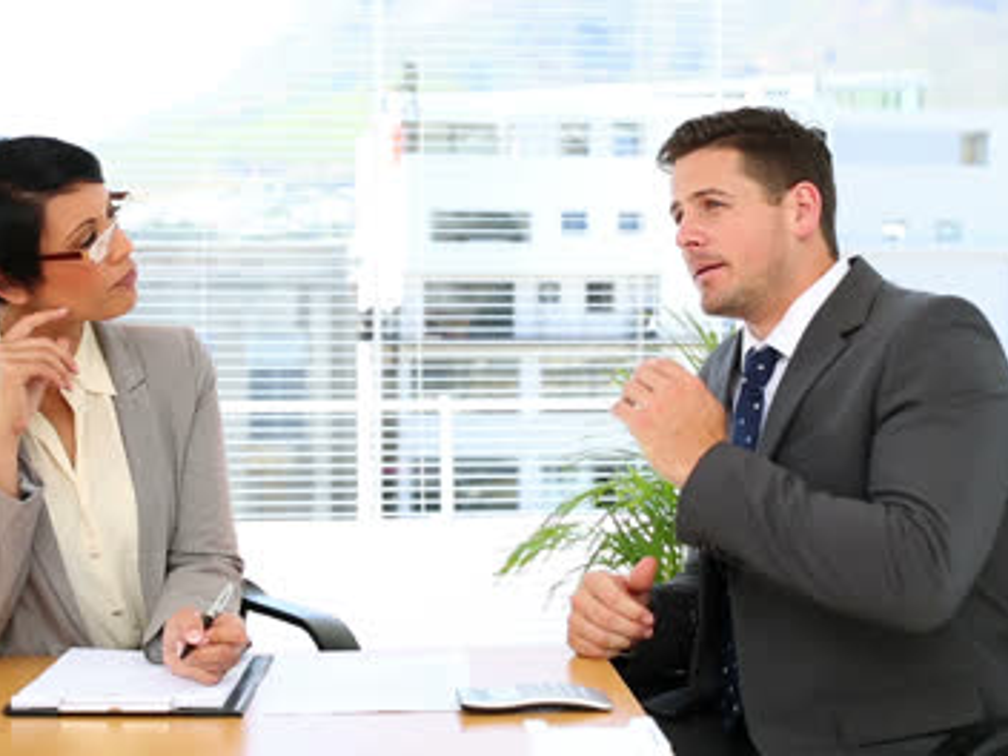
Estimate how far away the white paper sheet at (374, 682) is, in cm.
172.5
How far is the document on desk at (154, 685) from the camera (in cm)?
167.5
